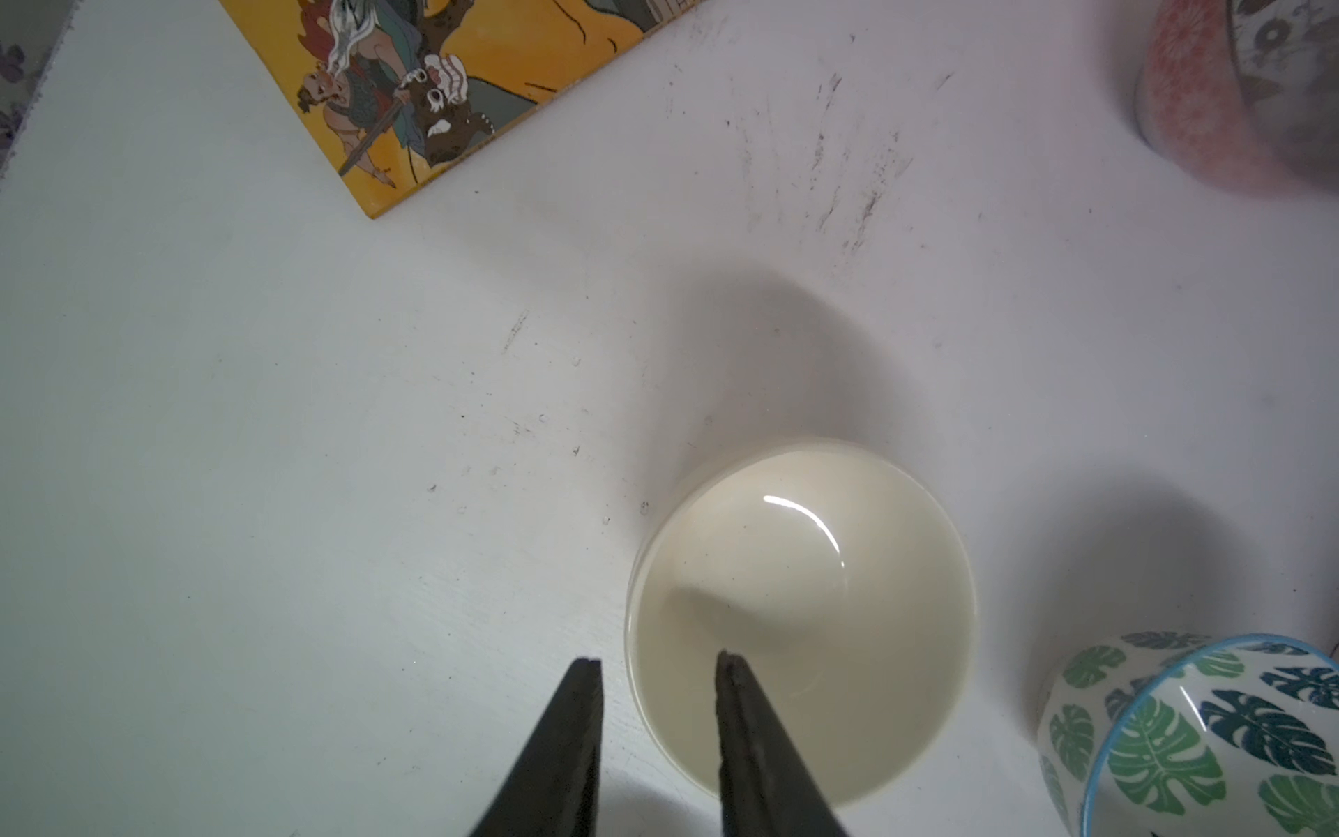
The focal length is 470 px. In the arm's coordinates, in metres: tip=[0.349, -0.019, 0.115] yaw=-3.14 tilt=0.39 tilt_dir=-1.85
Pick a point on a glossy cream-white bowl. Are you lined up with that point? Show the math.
Glossy cream-white bowl: pixel (802, 565)
Spot straight below the gripper: (632, 514)
Error right in the image ≈ 0.070 m
Error up in the image ≈ -0.017 m
Image right, in the arm's axes = (cos(yaw), sin(yaw)) = (cos(-3.14), sin(-3.14)) = (-1.000, -0.002)
Image up, in the arm's axes = (-sin(yaw), cos(yaw)) = (0.002, -1.000)
Move = error right × image right + error up × image up = 0.070 × (-1.000, -0.002) + (-0.017) × (0.002, -1.000) = (-0.070, 0.017) m
Target = tip + move = (0.349, -0.019) + (-0.070, 0.017) = (0.279, -0.002) m
Distance to move = √((-0.070)² + 0.017²) = 0.072 m
Lined up (within 0.02 m)? 0.072 ≥ 0.02, so no
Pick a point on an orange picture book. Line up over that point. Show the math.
Orange picture book: pixel (406, 79)
Spot straight below the gripper: (632, 514)
Error right in the image ≈ -0.082 m
Error up in the image ≈ 0.159 m
Image right, in the arm's axes = (cos(yaw), sin(yaw)) = (cos(-3.14), sin(-3.14)) = (-1.000, -0.002)
Image up, in the arm's axes = (-sin(yaw), cos(yaw)) = (0.002, -1.000)
Move = error right × image right + error up × image up = -0.082 × (-1.000, -0.002) + 0.159 × (0.002, -1.000) = (0.082, -0.159) m
Target = tip + move = (0.349, -0.019) + (0.082, -0.159) = (0.431, -0.178) m
Distance to move = √(0.082² + (-0.159)²) = 0.179 m
Lined up before moving (within 0.02 m)? 0.179 ≥ 0.02, so no
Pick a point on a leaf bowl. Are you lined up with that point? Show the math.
Leaf bowl: pixel (1188, 734)
Spot straight below the gripper: (632, 514)
Error right in the image ≈ 0.232 m
Error up in the image ≈ -0.085 m
Image right, in the arm's axes = (cos(yaw), sin(yaw)) = (cos(-3.14), sin(-3.14)) = (-1.000, -0.002)
Image up, in the arm's axes = (-sin(yaw), cos(yaw)) = (0.002, -1.000)
Move = error right × image right + error up × image up = 0.232 × (-1.000, -0.002) + (-0.085) × (0.002, -1.000) = (-0.232, 0.085) m
Target = tip + move = (0.349, -0.019) + (-0.232, 0.085) = (0.117, 0.066) m
Distance to move = √((-0.232)² + 0.085²) = 0.247 m
Lined up (within 0.02 m)? 0.247 ≥ 0.02, so no
